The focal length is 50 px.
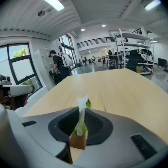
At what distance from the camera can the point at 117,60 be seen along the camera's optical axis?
3.515 meters

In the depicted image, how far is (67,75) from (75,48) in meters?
4.787

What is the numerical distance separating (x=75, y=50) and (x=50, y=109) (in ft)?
19.539

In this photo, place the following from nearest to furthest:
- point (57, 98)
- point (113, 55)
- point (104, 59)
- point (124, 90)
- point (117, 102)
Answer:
point (117, 102), point (124, 90), point (57, 98), point (113, 55), point (104, 59)

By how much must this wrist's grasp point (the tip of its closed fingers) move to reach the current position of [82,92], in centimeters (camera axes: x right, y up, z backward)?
(0.1, -0.8, -25.2)

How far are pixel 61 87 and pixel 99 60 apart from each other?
18.230 feet

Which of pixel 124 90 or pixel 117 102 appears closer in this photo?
pixel 117 102

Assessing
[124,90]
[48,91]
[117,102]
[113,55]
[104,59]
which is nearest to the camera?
[117,102]

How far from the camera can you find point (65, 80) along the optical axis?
2.227ft

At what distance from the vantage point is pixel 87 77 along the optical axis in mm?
608

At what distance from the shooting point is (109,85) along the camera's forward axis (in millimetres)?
356

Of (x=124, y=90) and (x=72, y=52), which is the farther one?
(x=72, y=52)

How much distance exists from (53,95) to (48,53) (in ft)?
6.776

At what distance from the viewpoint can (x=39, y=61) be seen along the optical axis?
52.67 inches

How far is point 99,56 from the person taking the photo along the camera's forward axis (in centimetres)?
501.5

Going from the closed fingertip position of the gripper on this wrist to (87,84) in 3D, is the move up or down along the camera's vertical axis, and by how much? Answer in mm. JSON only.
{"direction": "up", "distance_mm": 51}

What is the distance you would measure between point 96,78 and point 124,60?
1.857 m

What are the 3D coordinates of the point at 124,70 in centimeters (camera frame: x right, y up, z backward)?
(56.0, 18.9, -57.5)

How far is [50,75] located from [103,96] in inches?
78.04

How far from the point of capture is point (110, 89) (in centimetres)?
31.7

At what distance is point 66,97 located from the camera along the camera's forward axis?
0.342 metres

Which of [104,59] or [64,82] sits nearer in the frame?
[64,82]

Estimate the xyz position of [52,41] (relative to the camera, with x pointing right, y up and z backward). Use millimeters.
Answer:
(-1783, 2448, -2036)

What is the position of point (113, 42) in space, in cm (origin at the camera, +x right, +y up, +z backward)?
(347.3, 472.5, -425.3)

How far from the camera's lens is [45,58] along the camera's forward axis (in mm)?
1408

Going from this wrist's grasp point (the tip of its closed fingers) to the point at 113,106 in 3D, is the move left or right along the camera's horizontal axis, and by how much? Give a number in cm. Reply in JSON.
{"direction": "right", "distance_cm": 15.0}

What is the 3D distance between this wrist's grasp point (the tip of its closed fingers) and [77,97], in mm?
216
